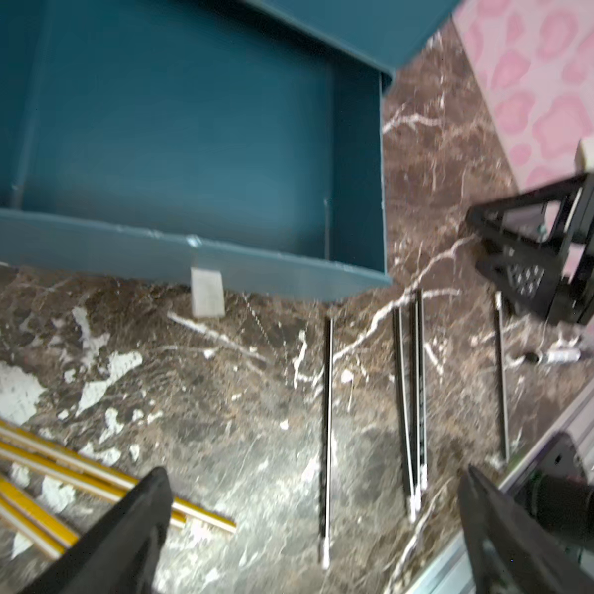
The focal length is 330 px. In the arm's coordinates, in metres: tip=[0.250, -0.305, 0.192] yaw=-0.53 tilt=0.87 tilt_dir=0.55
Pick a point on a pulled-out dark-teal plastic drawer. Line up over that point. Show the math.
Pulled-out dark-teal plastic drawer: at (158, 137)
Going straight down, the gripper lands at: (196, 432)
Error right in the picture ≈ -0.050 m
Error up in the picture ≈ 0.162 m
Picture right, in the arm's axes = (cos(yaw), sin(yaw)) = (cos(-0.53), sin(-0.53)) = (0.863, -0.506)
Picture up, in the arm's axes = (-sin(yaw), cos(yaw)) = (0.506, 0.863)
Move = error right × picture right + error up × picture up = -0.050 × (0.863, -0.506) + 0.162 × (0.506, 0.863) = (0.039, 0.165) m
Goal = tip + move = (0.250, -0.305) + (0.039, 0.165) = (0.289, -0.140) m
Distance to move = √(0.039² + 0.165²) = 0.170 m
Lined up already (within 0.02 m)? 0.170 ≥ 0.02, so no
